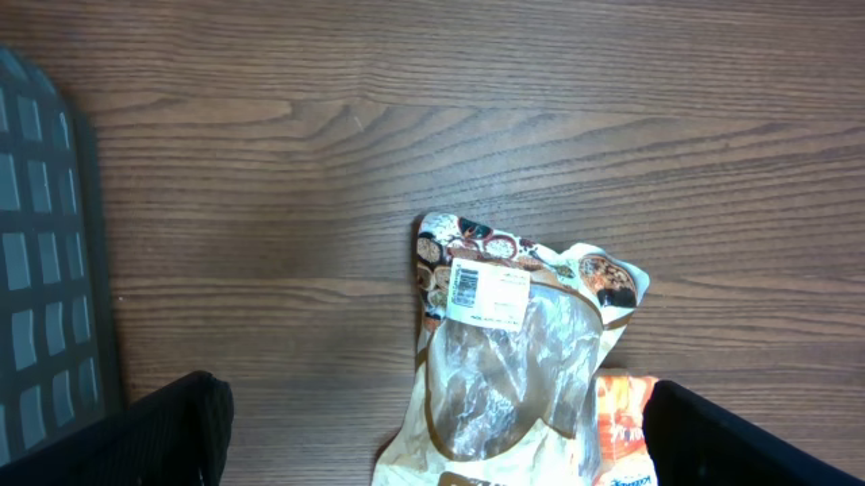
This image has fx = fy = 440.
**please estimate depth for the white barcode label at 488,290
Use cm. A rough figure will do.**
27 centimetres

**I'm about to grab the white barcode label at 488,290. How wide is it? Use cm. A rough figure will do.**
5 centimetres

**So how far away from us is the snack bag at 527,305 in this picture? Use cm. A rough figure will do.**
27 centimetres

